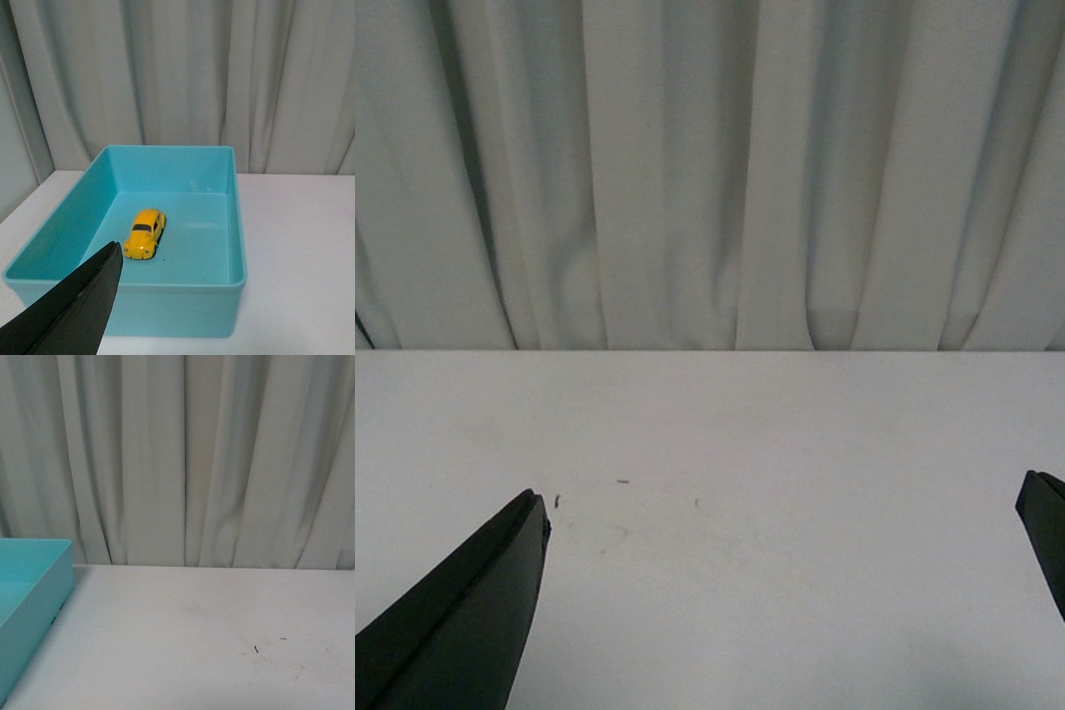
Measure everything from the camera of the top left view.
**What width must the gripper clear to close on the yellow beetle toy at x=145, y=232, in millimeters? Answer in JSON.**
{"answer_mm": 41}

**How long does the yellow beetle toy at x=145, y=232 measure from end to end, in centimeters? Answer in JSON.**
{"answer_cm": 8.3}

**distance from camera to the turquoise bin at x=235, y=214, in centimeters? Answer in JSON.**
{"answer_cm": 37.2}

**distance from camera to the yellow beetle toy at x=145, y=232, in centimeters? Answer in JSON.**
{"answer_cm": 42.1}

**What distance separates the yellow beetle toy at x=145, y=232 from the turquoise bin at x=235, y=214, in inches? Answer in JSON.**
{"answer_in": 5.4}

